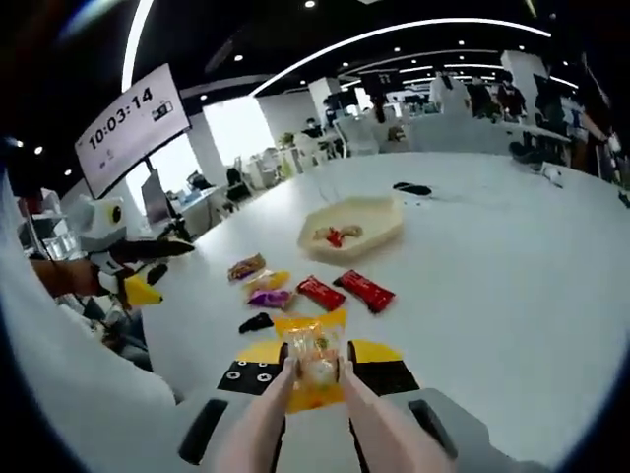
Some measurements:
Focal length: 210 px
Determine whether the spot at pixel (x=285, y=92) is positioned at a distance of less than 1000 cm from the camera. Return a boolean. true
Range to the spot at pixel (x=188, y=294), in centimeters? approximately 41.0 cm
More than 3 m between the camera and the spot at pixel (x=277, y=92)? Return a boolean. true
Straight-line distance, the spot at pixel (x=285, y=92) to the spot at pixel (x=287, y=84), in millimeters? approximately 305 mm
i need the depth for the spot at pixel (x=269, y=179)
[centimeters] approximately 465.8 cm
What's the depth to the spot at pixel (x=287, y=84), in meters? approximately 4.984 m
